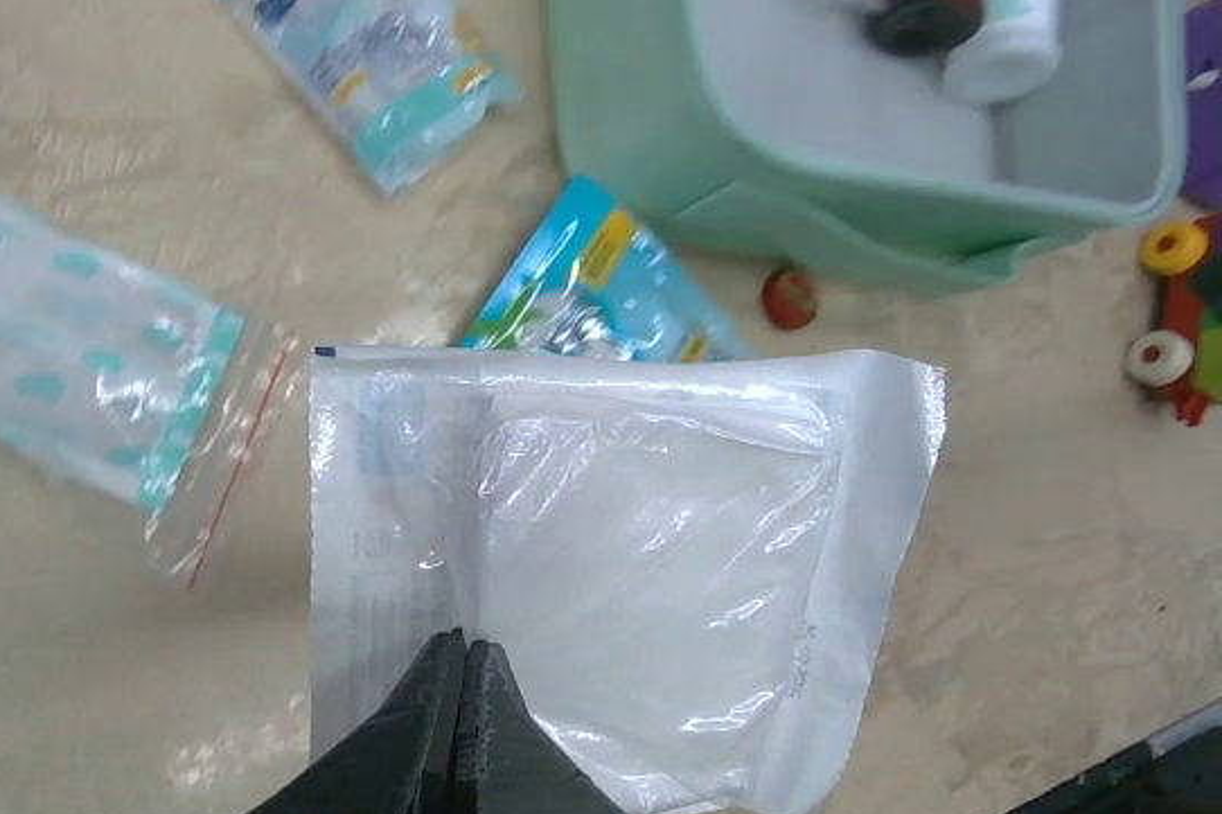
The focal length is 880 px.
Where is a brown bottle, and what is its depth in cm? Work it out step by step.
Position in the image: (930, 14)
Opposite edges: (880, 7), (981, 7)
Apparent size = 981 − 880 = 101 px
Physical size ≈ 4.0 cm
Distance from the camera = focal length × physical size / apparent size = 880 × 4.0 / 101 = 34.9 cm
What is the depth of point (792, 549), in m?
0.155
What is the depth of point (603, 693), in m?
0.152
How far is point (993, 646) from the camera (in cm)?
42.6
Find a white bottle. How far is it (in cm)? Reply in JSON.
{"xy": [1008, 59], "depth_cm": 37.9}
